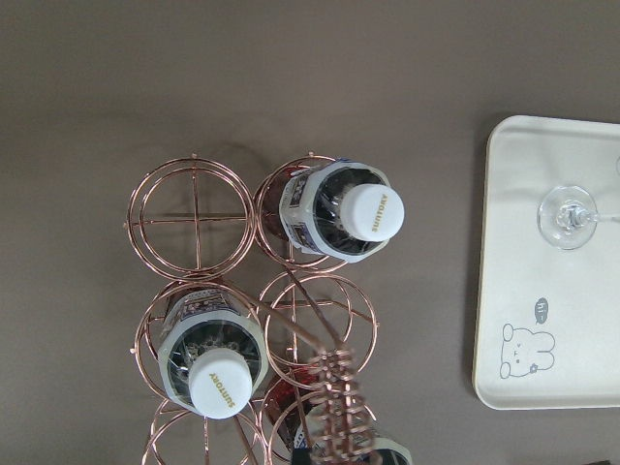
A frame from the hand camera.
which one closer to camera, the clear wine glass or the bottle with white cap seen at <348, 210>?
bottle with white cap

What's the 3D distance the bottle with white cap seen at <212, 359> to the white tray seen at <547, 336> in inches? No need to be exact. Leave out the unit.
16

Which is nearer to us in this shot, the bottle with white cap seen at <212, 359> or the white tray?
bottle with white cap

